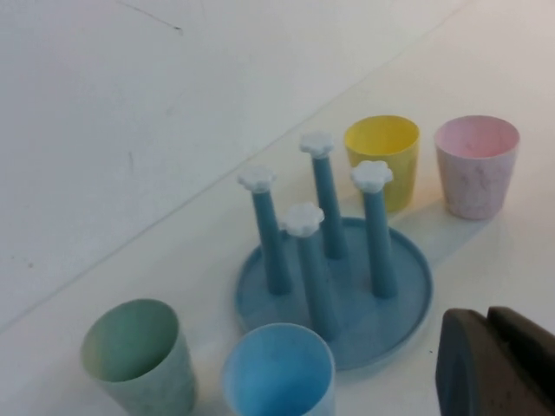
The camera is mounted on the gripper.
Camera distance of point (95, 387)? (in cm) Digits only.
48.4
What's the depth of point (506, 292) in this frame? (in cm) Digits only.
46.7
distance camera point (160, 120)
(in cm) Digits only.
60.1
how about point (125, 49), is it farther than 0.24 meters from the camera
Yes.
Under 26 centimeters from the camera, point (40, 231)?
No.
